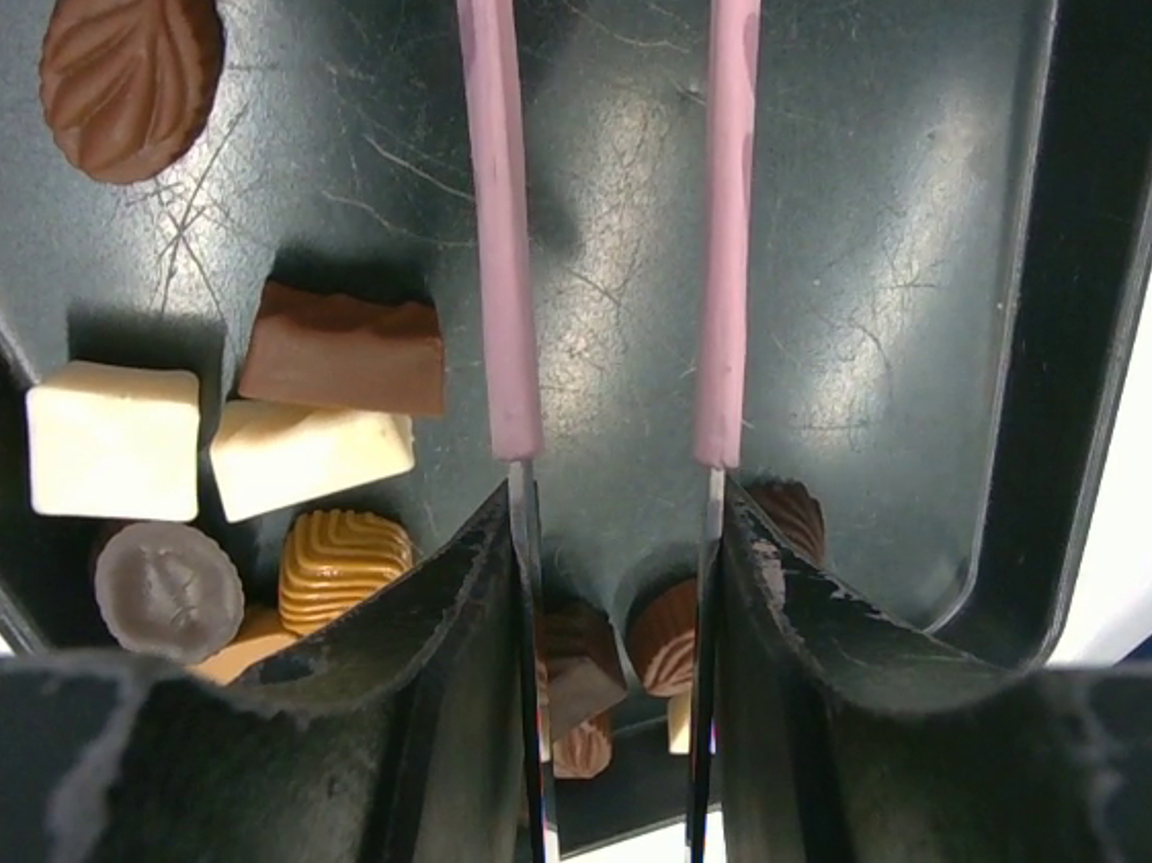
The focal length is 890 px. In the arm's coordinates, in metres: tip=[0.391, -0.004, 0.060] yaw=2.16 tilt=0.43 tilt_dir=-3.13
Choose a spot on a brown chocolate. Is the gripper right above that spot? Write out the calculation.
Brown chocolate: pixel (130, 62)
Spot straight below the gripper: (564, 350)
Error right in the picture ≈ -0.065 m
Error up in the picture ≈ 0.066 m
Picture right, in the arm's axes = (cos(yaw), sin(yaw)) = (cos(2.16), sin(2.16)) = (-0.556, 0.831)
Picture up, in the arm's axes = (-sin(yaw), cos(yaw)) = (-0.831, -0.556)
Move = error right × picture right + error up × picture up = -0.065 × (-0.556, 0.831) + 0.066 × (-0.831, -0.556) = (-0.019, -0.091) m
New position = tip + move = (0.391, -0.004) + (-0.019, -0.091) = (0.372, -0.095) m
Distance to move = √((-0.019)² + (-0.091)²) = 0.093 m
Lined up (within 0.02 m)? 0.093 ≥ 0.02, so no
